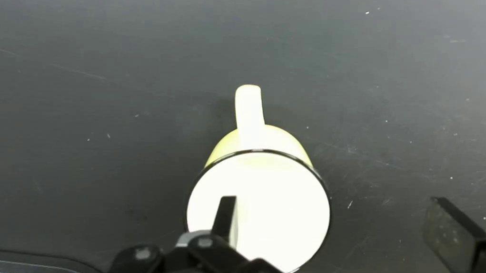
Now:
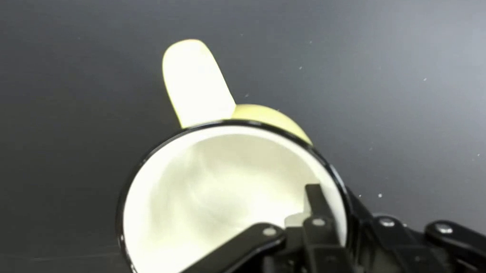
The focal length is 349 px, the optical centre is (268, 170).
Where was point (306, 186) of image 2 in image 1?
moved
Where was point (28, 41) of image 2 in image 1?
[165, 17]
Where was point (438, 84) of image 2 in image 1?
out of view
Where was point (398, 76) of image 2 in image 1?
out of view
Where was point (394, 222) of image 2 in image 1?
on the gripper
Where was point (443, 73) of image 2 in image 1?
out of view
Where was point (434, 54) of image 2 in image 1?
out of view
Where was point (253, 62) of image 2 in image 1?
out of view
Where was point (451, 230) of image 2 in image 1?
on the gripper
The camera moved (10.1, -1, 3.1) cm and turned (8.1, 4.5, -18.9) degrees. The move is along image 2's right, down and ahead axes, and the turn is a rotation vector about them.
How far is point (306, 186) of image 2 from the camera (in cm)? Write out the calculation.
Match in image 1: it moved, so can't triangulate
Estimated depth ≈ 16.5 cm
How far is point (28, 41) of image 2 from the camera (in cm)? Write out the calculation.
Match in image 1: (165, 17)
Lens distortion: small
Corrected for the turn = (165, 17) rotated by (-8.1, -4.5, 18.9) degrees = (188, 42)
Disparity in x = 188 − 28 = 160 px
Pixels from centre = 188 − 268 = -80 px
Depth = (focal length × move right − pixels from centre × move ahead) ÷ disparity = (349 × 10.1 − (-80) × 3.1) ÷ 160 = (3524.9 − (-248)) ÷ 160 = 3772.9 ÷ 160 = 23.6 cm
